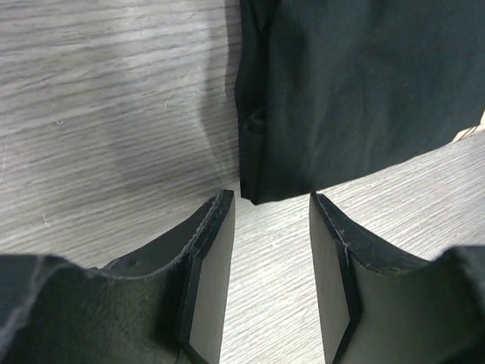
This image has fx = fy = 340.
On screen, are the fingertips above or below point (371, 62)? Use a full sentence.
In the picture, the fingertips are below point (371, 62).
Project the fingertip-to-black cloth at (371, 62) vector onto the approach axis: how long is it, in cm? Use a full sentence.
The black cloth at (371, 62) lies ahead of the gripper tips, along the gripper axis, by 4.6 cm.
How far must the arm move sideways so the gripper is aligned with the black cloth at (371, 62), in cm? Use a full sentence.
In the left-right direction, the black cloth at (371, 62) is displaced from the claw by 4.4 cm right.
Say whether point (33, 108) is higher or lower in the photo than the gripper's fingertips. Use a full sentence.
Point (33, 108) is higher in the photo.
